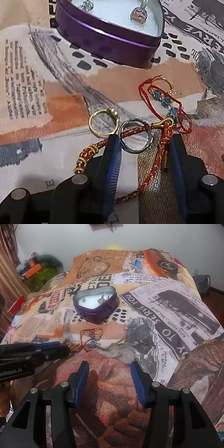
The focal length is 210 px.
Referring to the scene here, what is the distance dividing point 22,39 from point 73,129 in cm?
8.6

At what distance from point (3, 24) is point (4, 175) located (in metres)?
0.129

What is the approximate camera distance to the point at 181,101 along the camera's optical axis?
167 mm

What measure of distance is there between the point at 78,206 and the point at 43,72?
4.00 inches

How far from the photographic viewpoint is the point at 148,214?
103mm

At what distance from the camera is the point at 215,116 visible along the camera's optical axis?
15.8cm

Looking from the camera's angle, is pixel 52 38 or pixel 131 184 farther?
pixel 52 38

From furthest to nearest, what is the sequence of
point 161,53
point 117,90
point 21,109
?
point 161,53, point 117,90, point 21,109

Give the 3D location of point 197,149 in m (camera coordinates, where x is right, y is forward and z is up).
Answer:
(0.058, 0.132, -0.027)

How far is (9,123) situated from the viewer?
11.8 cm

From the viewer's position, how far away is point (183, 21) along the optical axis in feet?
0.741

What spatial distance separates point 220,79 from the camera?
187 millimetres

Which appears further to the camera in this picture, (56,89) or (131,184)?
(56,89)

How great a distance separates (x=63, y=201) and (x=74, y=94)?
3.23 inches

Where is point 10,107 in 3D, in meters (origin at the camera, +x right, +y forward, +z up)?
(-0.066, 0.122, 0.001)

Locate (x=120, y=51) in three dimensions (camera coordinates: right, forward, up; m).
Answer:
(0.006, 0.157, 0.047)

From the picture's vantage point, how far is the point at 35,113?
12.5 centimetres

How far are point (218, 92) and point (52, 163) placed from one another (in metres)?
0.156

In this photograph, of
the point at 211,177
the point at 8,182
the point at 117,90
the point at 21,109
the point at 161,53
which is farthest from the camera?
the point at 161,53

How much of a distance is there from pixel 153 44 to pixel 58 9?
0.086 m

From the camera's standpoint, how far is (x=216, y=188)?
6.7cm

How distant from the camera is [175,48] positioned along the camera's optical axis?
19.1 centimetres

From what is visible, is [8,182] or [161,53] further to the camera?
[161,53]
